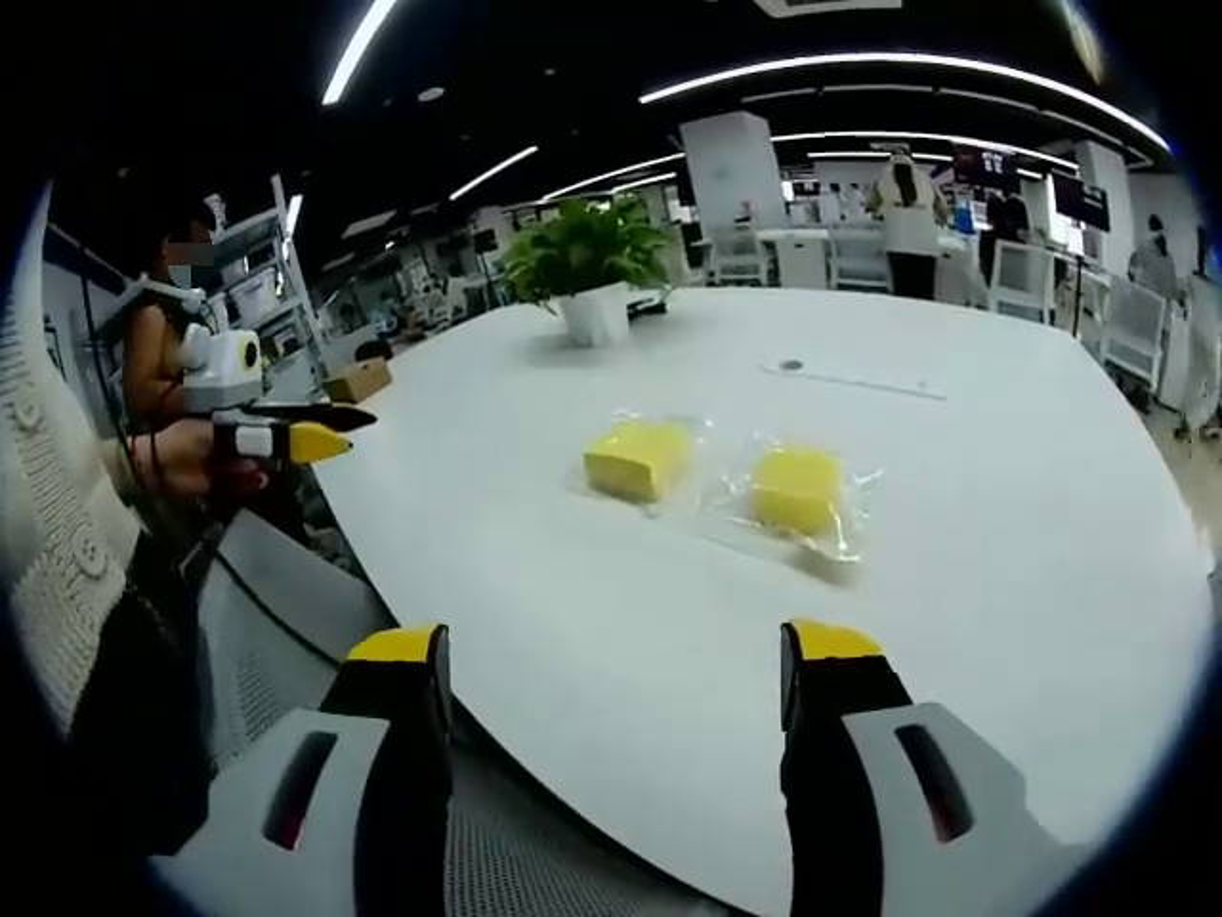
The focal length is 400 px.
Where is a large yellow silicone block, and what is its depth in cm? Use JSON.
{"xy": [642, 457], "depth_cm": 38.0}
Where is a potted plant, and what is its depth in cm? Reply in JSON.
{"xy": [575, 262], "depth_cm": 74.3}
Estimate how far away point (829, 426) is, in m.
0.421
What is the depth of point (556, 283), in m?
0.803
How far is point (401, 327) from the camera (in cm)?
550.6
